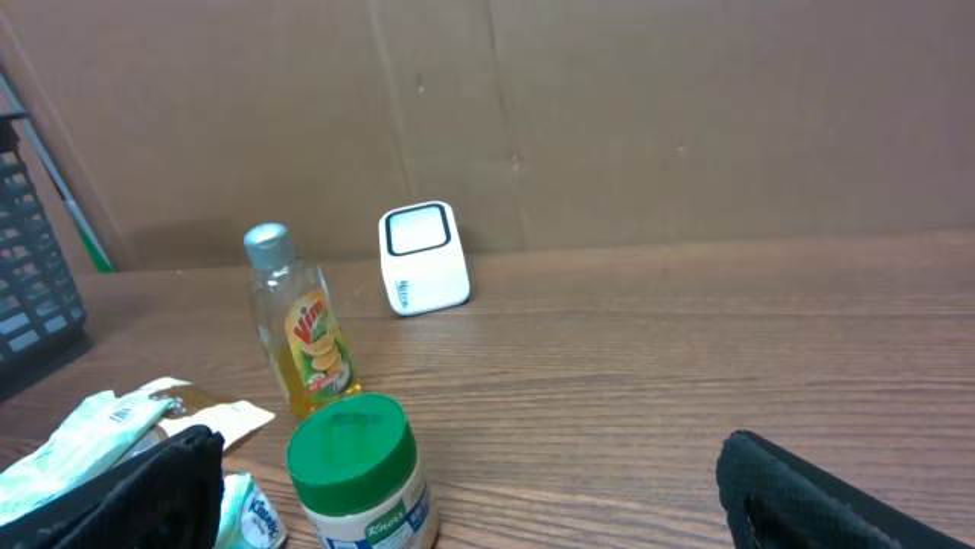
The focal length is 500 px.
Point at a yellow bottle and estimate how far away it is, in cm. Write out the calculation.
Position in the image: (310, 356)
Edges: (257, 330), (329, 303)
Span in pixels = √((329 − 257)² + (330 − 303)²) = 77 px
Physical span ≈ 5.6 cm
Distance = focal length × physical span ÷ span in pixels = 500 × 5.6 ÷ 77 = 36.4 cm
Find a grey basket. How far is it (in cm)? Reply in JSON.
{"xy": [41, 310], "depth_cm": 55.9}
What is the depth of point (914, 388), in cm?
32.8
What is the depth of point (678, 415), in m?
0.34
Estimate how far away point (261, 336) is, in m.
0.38
